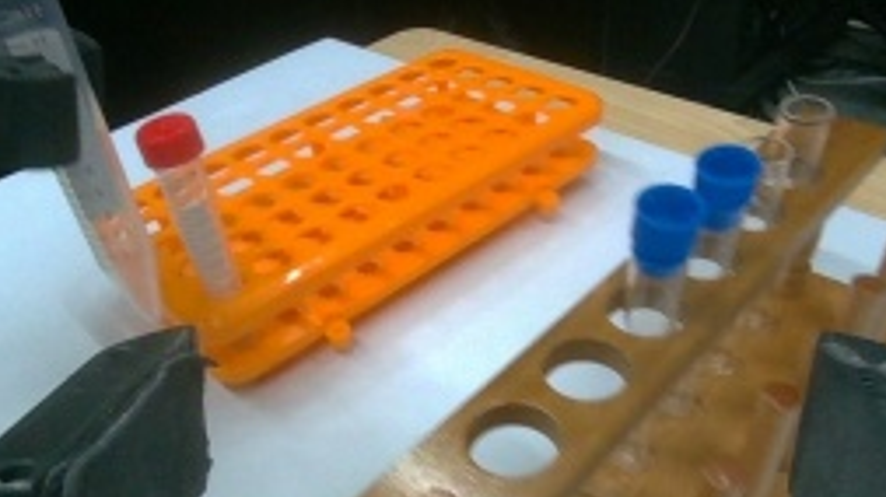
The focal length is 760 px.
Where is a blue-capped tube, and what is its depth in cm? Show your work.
Position in the image: (667, 204)
Endpoints: (630, 256), (685, 265)
Span in pixels = √((685 - 630)² + (265 - 256)²) = 56 px
Actual span ≈ 1.3 cm
Depth = focal length · actual span / span in pixels = 760 · 1.3 / 56 = 17.6 cm
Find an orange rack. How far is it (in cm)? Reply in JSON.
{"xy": [365, 187], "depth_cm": 35.1}
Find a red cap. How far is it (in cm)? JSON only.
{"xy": [169, 138], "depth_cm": 24.8}
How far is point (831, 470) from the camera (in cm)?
8.6
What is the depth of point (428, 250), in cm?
35.5
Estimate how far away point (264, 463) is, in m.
0.295
